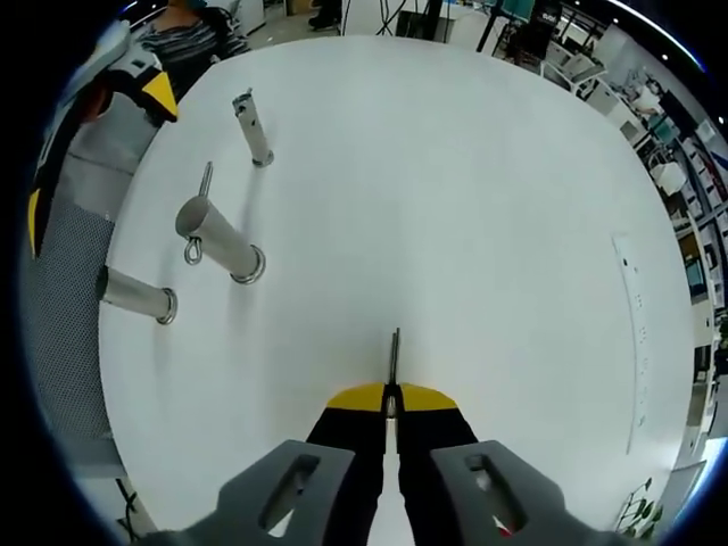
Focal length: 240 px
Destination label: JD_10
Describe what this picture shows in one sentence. A gripper with yellow-and-black fingers holds a thin metal pin over a white table where three metal posts stand, with another gripper at the upper left and a cluttered room in the background.
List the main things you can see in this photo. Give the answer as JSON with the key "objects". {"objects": ["white table", "metal posts", "thin metal pin in the gripper", "metal pin with a looped end through a post", "gripper with yellow-and-black fingers", "second gripper at the upper left", "person in a striped top", "green plant", "shelves"]}
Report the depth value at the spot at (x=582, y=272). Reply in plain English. Close to 15.9 cm.
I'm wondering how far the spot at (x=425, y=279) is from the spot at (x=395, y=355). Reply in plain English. Roughly 4.8 cm.
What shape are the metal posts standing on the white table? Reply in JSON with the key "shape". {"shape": "cylinder"}
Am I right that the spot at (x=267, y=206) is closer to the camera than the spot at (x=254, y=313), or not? no
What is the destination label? The destination label is JD_10.
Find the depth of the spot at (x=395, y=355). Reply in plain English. The spot at (x=395, y=355) sits about 12.7 cm away.
